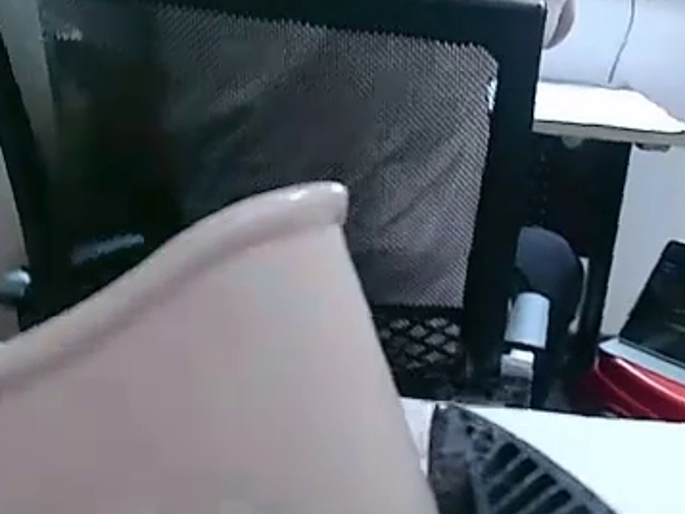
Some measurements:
depth order the spot at column 563, row 311 vs the spot at column 496, row 240 - farther	the spot at column 563, row 311
further back: the spot at column 146, row 163 or the spot at column 645, row 234	the spot at column 645, row 234
the spot at column 98, row 137 camera depth	0.717 m
